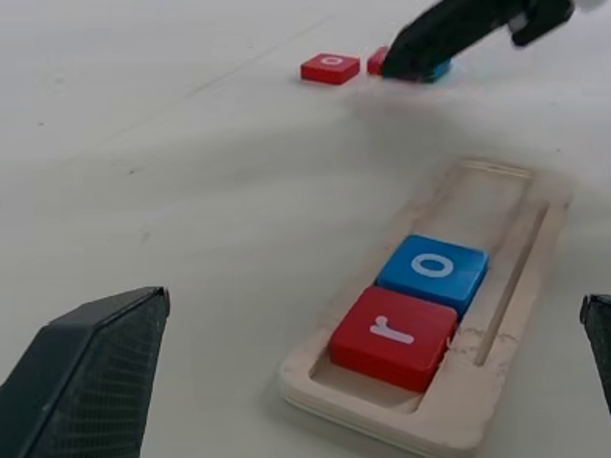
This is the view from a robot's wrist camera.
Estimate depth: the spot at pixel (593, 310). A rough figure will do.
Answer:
It's roughly 10 centimetres from the lens.
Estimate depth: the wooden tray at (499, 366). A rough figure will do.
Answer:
It's roughly 19 centimetres from the lens.
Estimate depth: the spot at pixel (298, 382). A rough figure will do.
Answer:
It's roughly 19 centimetres from the lens.
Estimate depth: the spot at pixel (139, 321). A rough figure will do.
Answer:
It's roughly 9 centimetres from the lens.
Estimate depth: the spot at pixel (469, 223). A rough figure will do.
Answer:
It's roughly 27 centimetres from the lens.
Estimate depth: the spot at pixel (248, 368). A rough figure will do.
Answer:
It's roughly 20 centimetres from the lens.
